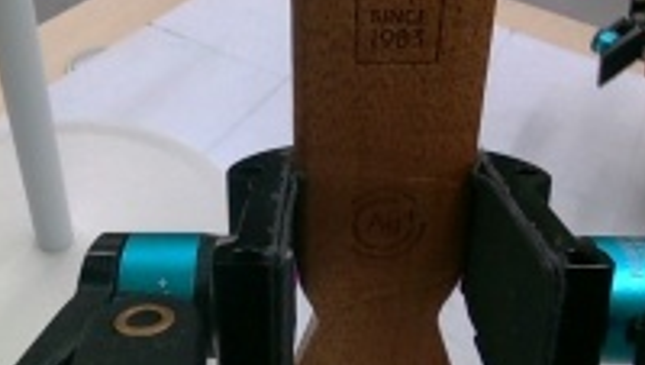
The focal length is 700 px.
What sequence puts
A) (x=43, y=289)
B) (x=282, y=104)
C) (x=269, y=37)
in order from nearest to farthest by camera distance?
1. (x=43, y=289)
2. (x=282, y=104)
3. (x=269, y=37)

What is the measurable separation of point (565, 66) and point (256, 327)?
586 mm

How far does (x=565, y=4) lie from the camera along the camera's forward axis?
219.1 cm

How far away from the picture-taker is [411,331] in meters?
0.095

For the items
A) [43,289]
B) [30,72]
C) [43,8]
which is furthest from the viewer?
[43,8]

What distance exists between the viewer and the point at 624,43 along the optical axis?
1.375 feet

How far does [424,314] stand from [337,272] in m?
0.014

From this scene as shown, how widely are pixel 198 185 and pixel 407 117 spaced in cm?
34.1

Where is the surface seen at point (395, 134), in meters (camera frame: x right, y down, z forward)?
(0.009, -0.006, 0.088)

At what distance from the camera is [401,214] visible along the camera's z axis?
91mm

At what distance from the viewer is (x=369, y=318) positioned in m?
0.095

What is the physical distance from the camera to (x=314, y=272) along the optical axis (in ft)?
0.302

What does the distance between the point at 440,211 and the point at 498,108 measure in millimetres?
471

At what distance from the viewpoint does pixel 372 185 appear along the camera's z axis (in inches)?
3.52

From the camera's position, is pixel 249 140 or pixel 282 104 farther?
pixel 282 104

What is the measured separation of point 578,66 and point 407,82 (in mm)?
568

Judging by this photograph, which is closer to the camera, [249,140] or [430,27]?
[430,27]

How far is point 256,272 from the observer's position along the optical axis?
0.230ft

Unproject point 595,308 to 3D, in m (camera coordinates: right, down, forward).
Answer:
(0.028, 0.013, 0.071)

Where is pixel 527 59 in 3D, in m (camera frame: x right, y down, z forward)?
(0.176, -0.105, 0.603)

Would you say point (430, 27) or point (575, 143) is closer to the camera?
point (430, 27)

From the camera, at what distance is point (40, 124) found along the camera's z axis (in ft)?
1.034

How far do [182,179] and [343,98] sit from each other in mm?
346
